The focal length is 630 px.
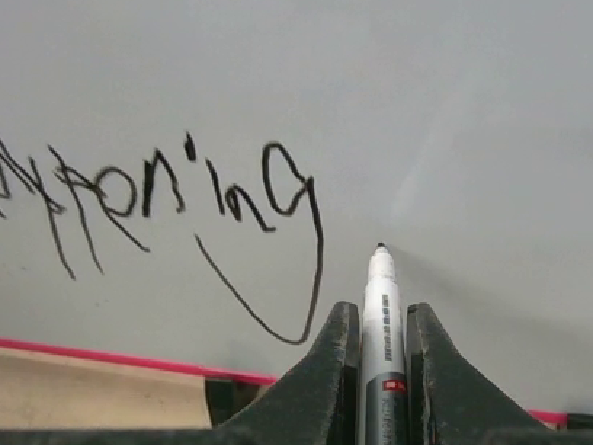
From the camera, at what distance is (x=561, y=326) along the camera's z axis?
202 mm

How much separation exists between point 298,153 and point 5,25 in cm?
9.7

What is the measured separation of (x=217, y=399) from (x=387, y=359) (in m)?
0.175

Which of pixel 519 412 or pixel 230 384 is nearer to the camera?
pixel 519 412

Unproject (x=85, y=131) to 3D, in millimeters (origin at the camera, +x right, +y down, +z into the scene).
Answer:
(-69, -30, 224)

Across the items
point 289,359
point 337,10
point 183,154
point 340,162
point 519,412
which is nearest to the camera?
point 519,412

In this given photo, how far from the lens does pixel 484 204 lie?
18.5 cm

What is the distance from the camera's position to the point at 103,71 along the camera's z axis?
206 millimetres

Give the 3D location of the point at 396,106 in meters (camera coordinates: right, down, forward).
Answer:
(0.028, -0.032, 0.176)

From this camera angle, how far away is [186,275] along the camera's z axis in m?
0.252

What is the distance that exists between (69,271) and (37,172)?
4.9cm

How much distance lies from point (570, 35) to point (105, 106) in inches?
5.65

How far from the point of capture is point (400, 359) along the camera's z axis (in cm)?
11.4

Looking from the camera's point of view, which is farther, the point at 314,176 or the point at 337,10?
the point at 314,176

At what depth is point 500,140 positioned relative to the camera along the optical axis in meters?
0.170

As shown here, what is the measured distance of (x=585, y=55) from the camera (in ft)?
0.486

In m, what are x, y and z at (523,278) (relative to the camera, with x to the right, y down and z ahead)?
(0.074, 0.018, 0.196)

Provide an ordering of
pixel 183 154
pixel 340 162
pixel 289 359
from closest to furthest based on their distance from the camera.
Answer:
pixel 340 162 → pixel 183 154 → pixel 289 359

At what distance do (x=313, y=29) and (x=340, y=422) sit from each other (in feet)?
0.379

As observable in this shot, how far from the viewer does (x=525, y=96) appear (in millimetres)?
160

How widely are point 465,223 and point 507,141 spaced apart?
0.032m

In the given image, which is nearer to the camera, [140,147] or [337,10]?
[337,10]

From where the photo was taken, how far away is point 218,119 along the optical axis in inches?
7.91
